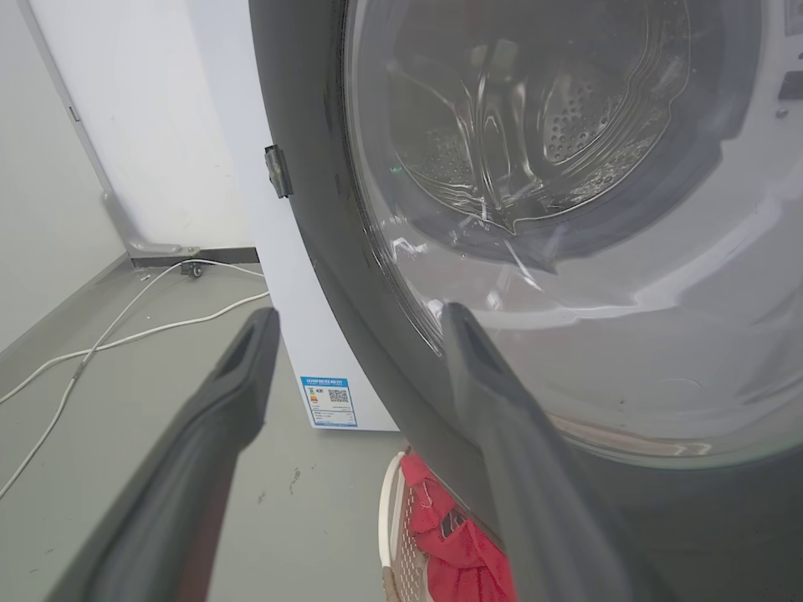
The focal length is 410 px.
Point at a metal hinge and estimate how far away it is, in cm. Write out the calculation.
Location: (272, 153)
Opposite edges: (271, 145), (283, 197)
Size in pixels = sqrt((283 - 271)^2 + (197 - 145)^2) = 53 px
Actual size: about 4.7 cm
Distance from the camera = focal length * actual size / size in pixels = 410 * 4.7 / 53 = 36.4 cm
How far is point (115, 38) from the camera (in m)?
0.869
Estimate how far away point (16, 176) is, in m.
0.852
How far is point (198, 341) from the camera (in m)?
0.916
